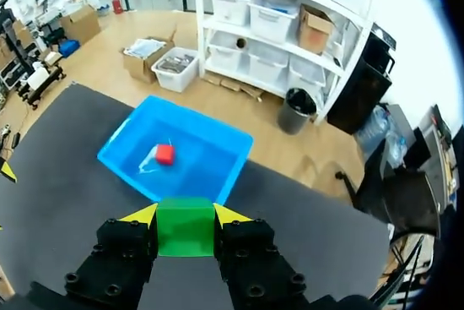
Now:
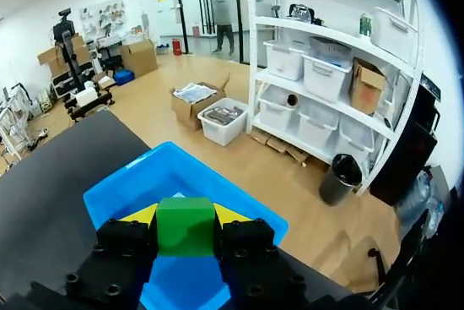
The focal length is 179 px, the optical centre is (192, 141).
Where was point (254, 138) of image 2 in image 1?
[208, 80]
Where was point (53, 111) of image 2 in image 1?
[8, 105]
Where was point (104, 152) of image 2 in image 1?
[89, 121]
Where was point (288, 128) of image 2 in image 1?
[239, 68]
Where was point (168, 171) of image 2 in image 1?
[153, 120]
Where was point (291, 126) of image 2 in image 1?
[242, 66]
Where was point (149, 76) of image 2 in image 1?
[94, 40]
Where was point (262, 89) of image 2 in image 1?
[210, 35]
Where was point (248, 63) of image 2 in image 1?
[193, 12]
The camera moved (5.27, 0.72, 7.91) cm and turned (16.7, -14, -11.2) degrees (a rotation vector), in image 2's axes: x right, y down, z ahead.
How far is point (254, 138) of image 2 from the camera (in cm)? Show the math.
Same point in image 1: (208, 80)
Lens distortion: small
With the camera's turn undone = (208, 80) rotated by (-16.7, 14, 11.2) degrees = (259, 141)
Shift in x = 259 - 254 = 5 px, too small to triangulate
Depth: about 142.5 cm
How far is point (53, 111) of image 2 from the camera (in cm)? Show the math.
Same point in image 1: (8, 105)
Lens distortion: too large to triangulate
Depth: about 242.5 cm
